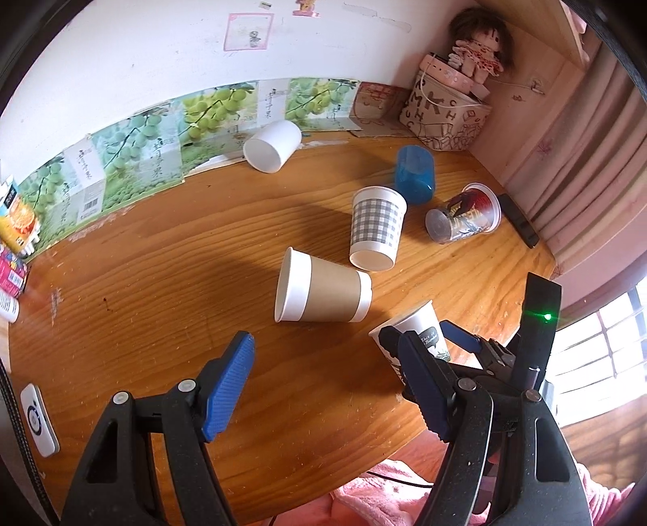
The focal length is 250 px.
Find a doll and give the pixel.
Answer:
[481, 44]

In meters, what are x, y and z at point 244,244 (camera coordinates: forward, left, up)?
(0.291, 0.098, 0.032)

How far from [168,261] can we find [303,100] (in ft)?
1.265

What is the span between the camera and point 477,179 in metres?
0.504

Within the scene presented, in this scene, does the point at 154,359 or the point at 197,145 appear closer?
the point at 154,359

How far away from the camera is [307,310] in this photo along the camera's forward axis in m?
0.215

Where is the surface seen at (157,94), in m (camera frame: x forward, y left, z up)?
(0.249, 0.262, 0.276)

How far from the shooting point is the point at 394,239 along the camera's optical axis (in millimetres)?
272

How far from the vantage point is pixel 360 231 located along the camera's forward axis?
27.4 centimetres

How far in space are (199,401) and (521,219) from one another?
0.670m

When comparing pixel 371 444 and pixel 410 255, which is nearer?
pixel 371 444

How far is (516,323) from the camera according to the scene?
1.042 ft

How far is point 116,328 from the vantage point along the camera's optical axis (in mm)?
206

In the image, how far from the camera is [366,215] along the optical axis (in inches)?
10.93

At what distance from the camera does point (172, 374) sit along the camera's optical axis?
0.203 meters

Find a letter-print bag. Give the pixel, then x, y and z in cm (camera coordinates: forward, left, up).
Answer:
(445, 117), at (43.4, -27.1, 34.3)

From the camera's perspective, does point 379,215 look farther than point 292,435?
Yes

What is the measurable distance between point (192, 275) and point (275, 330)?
0.116 meters

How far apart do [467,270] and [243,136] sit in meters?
0.452
